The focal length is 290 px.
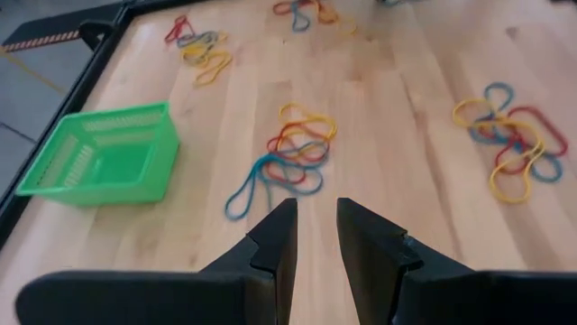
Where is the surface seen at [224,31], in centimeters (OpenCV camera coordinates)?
(-11.6, -23.5, 51.1)

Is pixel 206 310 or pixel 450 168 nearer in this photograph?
pixel 206 310

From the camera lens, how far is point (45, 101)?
2096mm

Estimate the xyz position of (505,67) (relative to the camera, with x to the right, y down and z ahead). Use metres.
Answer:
(0.253, -0.115, 0.341)

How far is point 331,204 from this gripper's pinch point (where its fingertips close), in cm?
18.2

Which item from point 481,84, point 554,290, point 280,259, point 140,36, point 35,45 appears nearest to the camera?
point 554,290

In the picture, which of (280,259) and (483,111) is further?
(483,111)

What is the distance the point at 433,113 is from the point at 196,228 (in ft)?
0.939

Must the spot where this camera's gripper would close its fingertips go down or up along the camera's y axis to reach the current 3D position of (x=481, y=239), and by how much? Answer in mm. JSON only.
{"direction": "down", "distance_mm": 43}

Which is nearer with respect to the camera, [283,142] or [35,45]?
[283,142]

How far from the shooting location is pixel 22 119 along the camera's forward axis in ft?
6.628

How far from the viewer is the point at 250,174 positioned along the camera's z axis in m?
0.327

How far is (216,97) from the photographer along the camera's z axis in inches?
16.37

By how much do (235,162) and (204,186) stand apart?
0.045 metres

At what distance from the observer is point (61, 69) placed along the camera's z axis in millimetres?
2309

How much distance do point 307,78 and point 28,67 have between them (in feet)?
10.177

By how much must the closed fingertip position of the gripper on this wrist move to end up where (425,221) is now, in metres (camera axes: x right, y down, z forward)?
(0.110, 0.031, 0.151)

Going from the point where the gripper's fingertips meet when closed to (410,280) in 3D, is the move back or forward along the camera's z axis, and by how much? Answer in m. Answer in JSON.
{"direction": "back", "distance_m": 0.054}

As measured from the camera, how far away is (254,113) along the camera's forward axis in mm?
381

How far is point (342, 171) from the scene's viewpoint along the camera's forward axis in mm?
306

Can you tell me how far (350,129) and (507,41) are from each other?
23.4cm

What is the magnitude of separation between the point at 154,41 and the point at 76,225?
0.366 m

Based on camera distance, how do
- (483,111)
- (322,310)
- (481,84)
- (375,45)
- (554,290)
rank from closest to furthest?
(554,290) < (322,310) < (483,111) < (481,84) < (375,45)

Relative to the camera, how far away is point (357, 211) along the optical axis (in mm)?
92

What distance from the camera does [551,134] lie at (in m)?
0.282

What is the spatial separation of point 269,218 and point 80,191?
29.8cm

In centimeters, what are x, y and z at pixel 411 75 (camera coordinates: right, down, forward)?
(15.1, -11.2, 36.4)
